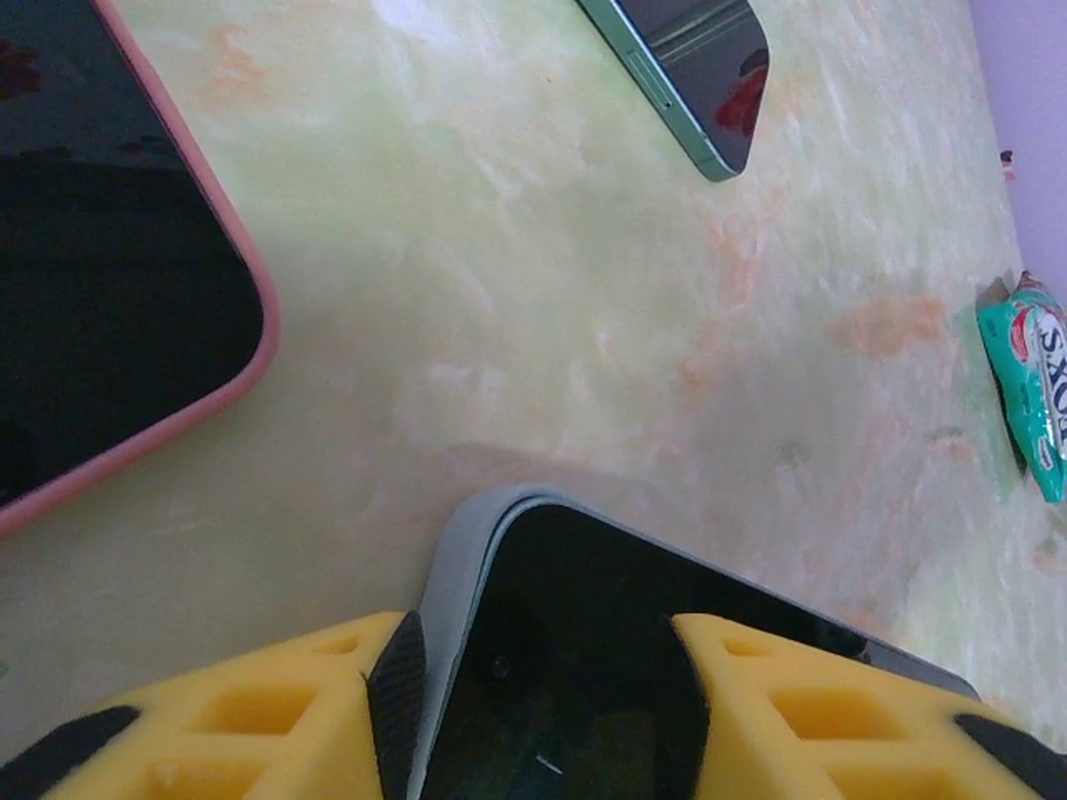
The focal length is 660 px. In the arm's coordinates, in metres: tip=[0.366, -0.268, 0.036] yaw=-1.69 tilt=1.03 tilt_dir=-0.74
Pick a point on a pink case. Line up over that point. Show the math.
Pink case: pixel (109, 462)
Where the gripper would land: (498, 601)
Gap right in the picture: about -0.054 m
Gap up in the picture: about 0.016 m
Picture right, in the arm's axes = (cos(yaw), sin(yaw)) = (cos(-1.69), sin(-1.69)) = (-0.119, -0.993)
Picture up, in the arm's axes = (-sin(yaw), cos(yaw)) = (0.993, -0.119)
Move = gap right * picture right + gap up * picture up = -0.054 * (-0.119, -0.993) + 0.016 * (0.993, -0.119) = (0.022, 0.052) m
New position = tip + move = (0.366, -0.268) + (0.022, 0.052) = (0.388, -0.216) m
Length of the move = sqrt(0.022^2 + 0.052^2) = 0.056 m
Lined up to begin with (within 0.02 m)? 0.056 >= 0.02, so no
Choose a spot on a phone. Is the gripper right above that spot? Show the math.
Phone: pixel (139, 307)
Where the gripper would land: (498, 601)
Gap right in the picture: about -0.054 m
Gap up in the picture: about 0.034 m
Picture right, in the arm's axes = (cos(yaw), sin(yaw)) = (cos(-1.69), sin(-1.69)) = (-0.119, -0.993)
Picture up, in the arm's axes = (-sin(yaw), cos(yaw)) = (0.993, -0.119)
Move = gap right * picture right + gap up * picture up = -0.054 * (-0.119, -0.993) + 0.034 * (0.993, -0.119) = (0.040, 0.050) m
New position = tip + move = (0.366, -0.268) + (0.040, 0.050) = (0.406, -0.218) m
Length of the move = sqrt(0.040^2 + 0.050^2) = 0.064 m
Lined up (within 0.02 m)? 0.064 >= 0.02, so no
